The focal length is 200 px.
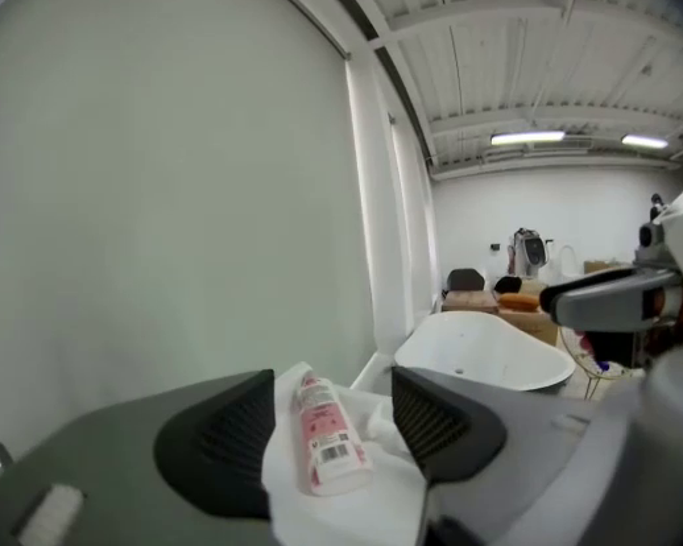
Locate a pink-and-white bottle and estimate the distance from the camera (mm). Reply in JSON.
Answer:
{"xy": [327, 435], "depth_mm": 200}

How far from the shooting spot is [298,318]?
1.897 ft

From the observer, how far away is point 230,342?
381mm

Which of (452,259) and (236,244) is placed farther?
(452,259)

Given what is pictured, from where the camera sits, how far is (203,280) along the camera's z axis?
34.3 centimetres

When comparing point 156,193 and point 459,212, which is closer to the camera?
point 156,193

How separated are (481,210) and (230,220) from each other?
4416 millimetres

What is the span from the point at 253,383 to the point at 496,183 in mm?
4733

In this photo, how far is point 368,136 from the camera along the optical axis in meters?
1.065

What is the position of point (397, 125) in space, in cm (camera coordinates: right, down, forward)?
(64.1, -165.3, 189.2)

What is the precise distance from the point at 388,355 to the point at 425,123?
275.4 centimetres

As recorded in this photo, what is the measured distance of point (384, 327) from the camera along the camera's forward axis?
3.751 ft

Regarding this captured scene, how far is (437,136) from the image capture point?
2.429m

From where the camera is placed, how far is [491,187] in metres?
3.231

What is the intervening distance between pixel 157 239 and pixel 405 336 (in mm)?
1163

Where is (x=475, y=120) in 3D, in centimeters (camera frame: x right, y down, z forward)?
(185.4, -208.5, 202.7)

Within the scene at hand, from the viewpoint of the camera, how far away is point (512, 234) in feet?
10.396
